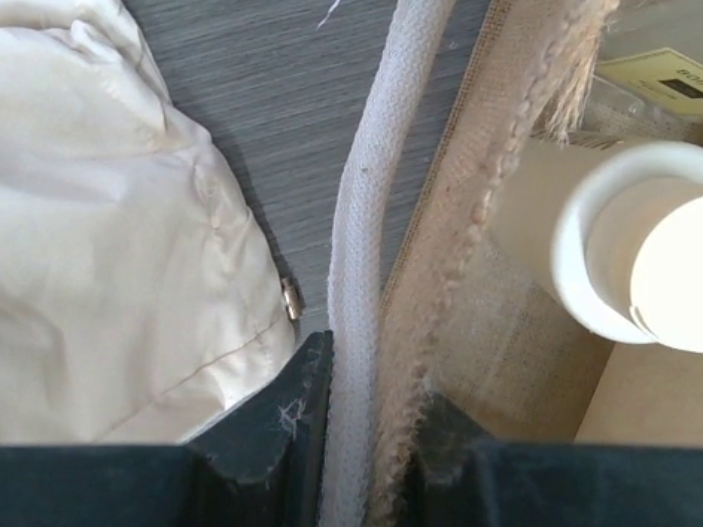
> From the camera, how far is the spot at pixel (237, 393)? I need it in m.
0.297m
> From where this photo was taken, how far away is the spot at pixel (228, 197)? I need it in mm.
290mm
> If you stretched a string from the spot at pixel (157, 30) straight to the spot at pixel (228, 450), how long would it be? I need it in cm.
26.4cm
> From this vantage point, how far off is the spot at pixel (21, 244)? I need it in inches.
9.1in
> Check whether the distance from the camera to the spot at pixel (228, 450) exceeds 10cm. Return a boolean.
false
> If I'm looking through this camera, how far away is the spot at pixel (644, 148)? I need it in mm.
181mm
